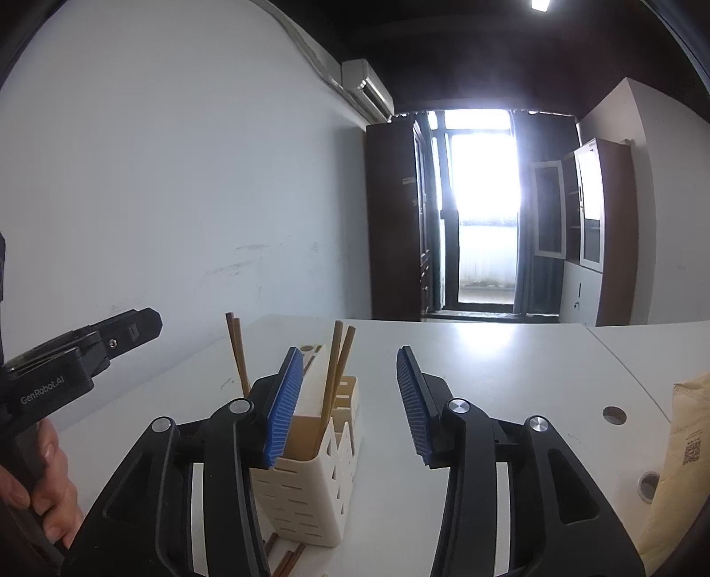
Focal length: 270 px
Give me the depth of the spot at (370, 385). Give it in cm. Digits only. 54.1
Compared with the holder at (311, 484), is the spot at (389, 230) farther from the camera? yes
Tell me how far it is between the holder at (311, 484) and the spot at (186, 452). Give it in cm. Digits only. 13.9
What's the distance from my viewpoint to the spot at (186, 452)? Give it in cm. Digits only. 6.1
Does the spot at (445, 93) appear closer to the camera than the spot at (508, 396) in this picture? no
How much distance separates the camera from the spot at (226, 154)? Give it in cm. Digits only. 82.9
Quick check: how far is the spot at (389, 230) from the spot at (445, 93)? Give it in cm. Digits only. 173.2
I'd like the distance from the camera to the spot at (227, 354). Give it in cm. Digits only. 69.8
